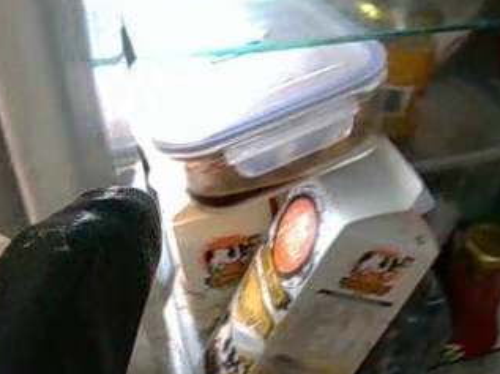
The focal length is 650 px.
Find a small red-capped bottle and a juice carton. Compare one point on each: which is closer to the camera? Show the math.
Small red-capped bottle: pixel (485, 283), depth ≈ 41.7 cm
Juice carton: pixel (316, 283), depth ≈ 35.2 cm
Compare the depths: 35.2 < 41.7
Closer: juice carton
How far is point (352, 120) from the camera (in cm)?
33.7
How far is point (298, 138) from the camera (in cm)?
32.8
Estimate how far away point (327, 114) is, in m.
0.33
